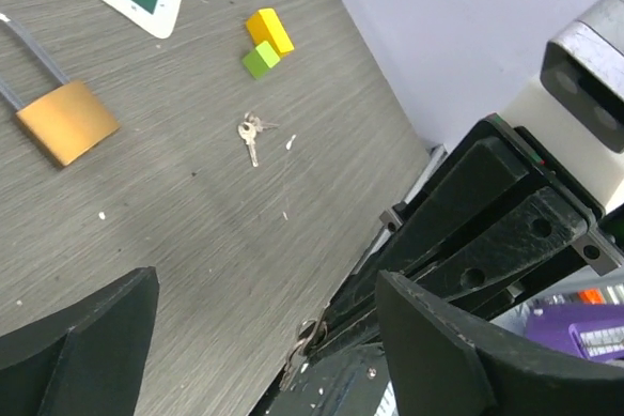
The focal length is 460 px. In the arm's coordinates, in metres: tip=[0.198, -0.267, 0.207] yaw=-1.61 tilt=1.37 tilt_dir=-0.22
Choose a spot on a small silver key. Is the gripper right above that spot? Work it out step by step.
Small silver key: at (246, 127)
Where the gripper would land: (58, 354)
Offset right in the image ≈ 0.136 m
Offset up in the image ≈ 0.231 m
Image right, in the arm's axes = (cos(yaw), sin(yaw)) = (cos(-1.61), sin(-1.61)) = (-0.039, -0.999)
Image up, in the arm's axes = (-sin(yaw), cos(yaw)) = (0.999, -0.039)
Move = offset right * image right + offset up * image up = 0.136 * (-0.039, -0.999) + 0.231 * (0.999, -0.039) = (0.225, -0.145) m
Goal = tip + move = (0.198, -0.267) + (0.225, -0.145) = (0.423, -0.412) m
Length of the move = sqrt(0.225^2 + (-0.145)^2) = 0.268 m
Lined up (within 0.02 m)? 0.268 >= 0.02, so no
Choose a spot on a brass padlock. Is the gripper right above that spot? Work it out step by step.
Brass padlock: at (67, 119)
Where the gripper would land: (58, 354)
Offset right in the image ≈ -0.028 m
Offset up in the image ≈ 0.151 m
Image right, in the arm's axes = (cos(yaw), sin(yaw)) = (cos(-1.61), sin(-1.61)) = (-0.039, -0.999)
Image up, in the arm's axes = (-sin(yaw), cos(yaw)) = (0.999, -0.039)
Move = offset right * image right + offset up * image up = -0.028 * (-0.039, -0.999) + 0.151 * (0.999, -0.039) = (0.152, 0.022) m
Goal = tip + move = (0.198, -0.267) + (0.152, 0.022) = (0.350, -0.245) m
Length of the move = sqrt(0.152^2 + 0.022^2) = 0.154 m
Lined up (within 0.02 m)? 0.154 >= 0.02, so no
